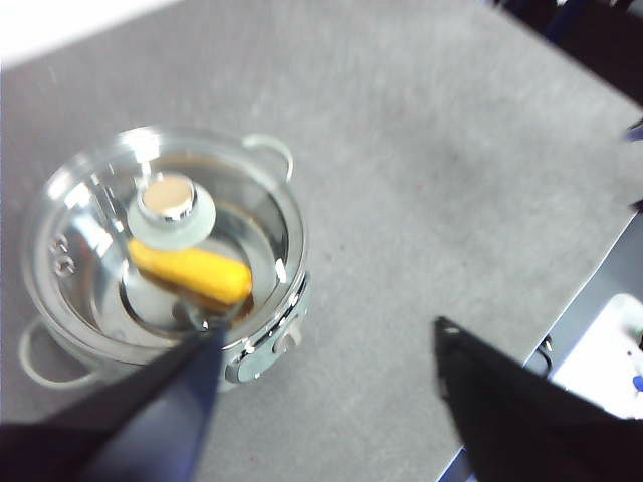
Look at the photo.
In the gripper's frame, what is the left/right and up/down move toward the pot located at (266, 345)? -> 5.5 centimetres left, then 15.8 centimetres down.
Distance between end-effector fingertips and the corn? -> 36.1 centimetres.
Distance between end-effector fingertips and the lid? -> 37.1 centimetres.
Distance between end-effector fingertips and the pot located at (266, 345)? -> 28.8 centimetres.
